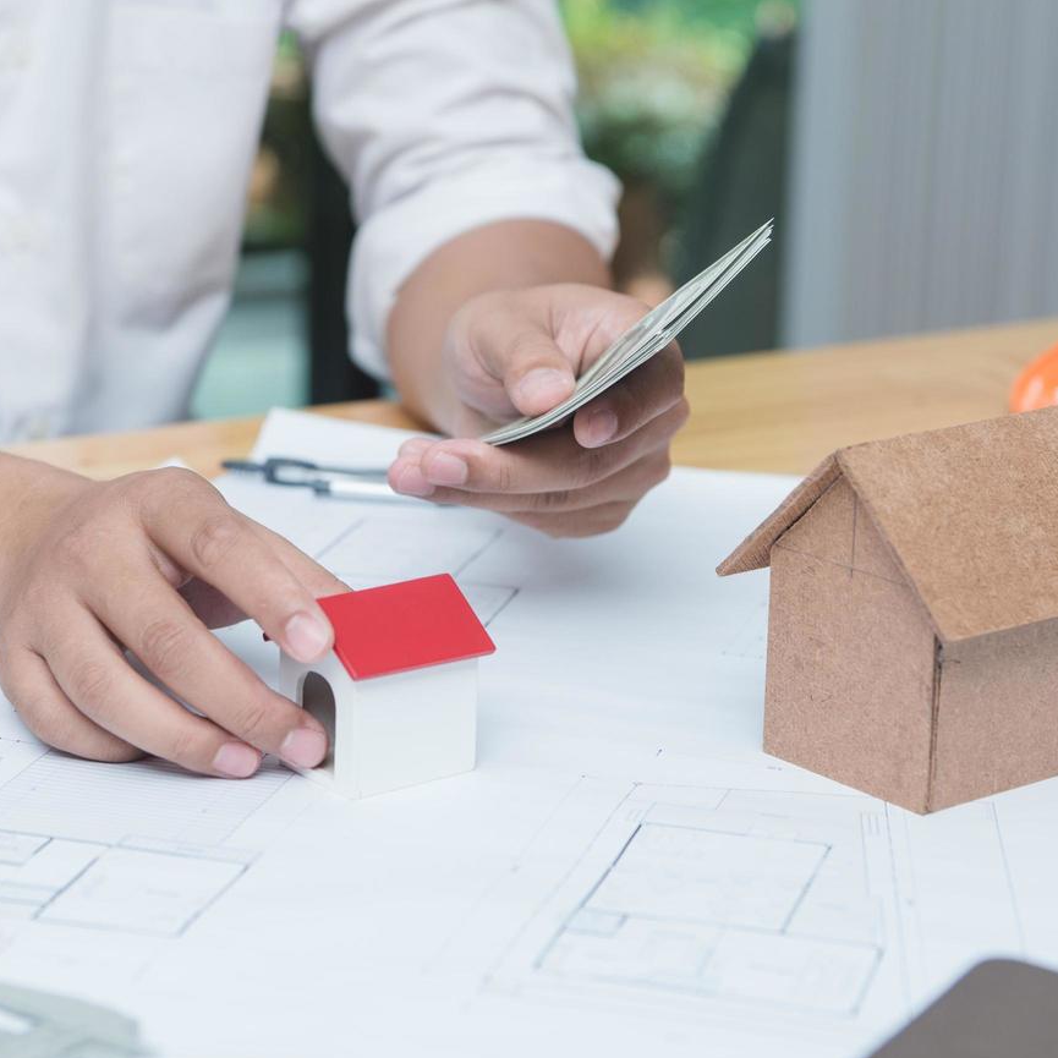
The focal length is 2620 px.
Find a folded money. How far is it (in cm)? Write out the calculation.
Pixel: (641, 338)
Endpoints: (482, 442), (774, 226)
Span in the image = √((774 − 482)² + (442 − 226)²) = 363 px
True span ≈ 12.7 cm
Distance from the camera = focal length × true span ÷ span in the image = 2620 × 12.7 ÷ 363 = 91.7 cm
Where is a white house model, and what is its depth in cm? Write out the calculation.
Pixel: (394, 686)
Endpoints: (356, 796), (431, 577)
Span in the image = √((431 − 356)² + (796 − 577)²) = 231 px
True span ≈ 7.9 cm
Distance from the camera = focal length × true span ÷ span in the image = 2620 × 7.9 ÷ 231 = 89.6 cm
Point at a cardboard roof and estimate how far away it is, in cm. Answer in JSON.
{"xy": [998, 517], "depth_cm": 88.3}
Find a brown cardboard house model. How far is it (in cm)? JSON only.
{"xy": [960, 607], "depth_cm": 85.2}
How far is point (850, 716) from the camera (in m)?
0.90
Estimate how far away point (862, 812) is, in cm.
87.7
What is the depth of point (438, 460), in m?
1.00
